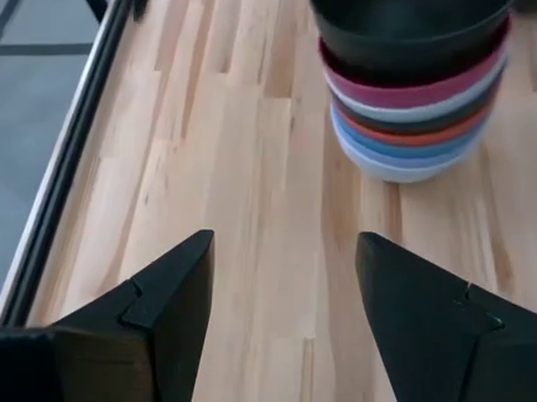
Homework: given the wrist camera view, must the robot's hand move up or down to point directly at the black bowl at pixel <409, 9>?
Up.
What move in the gripper's own frame would carry the fingertips to the red-pink bowl at pixel <375, 96>?
Right by 81mm, then up by 11mm, then forward by 218mm.
How far forward is the white bowl at pixel <422, 113>, measured from the fingertips along where the gripper points?
213mm.
From the tips of the fingers, how far forward along the approach axis is the black bowl at pixel <409, 9>?
281mm.
Tell me the sideways distance I'd have to cover to line up with the white bowl at pixel <422, 113>.
Right by 118mm.
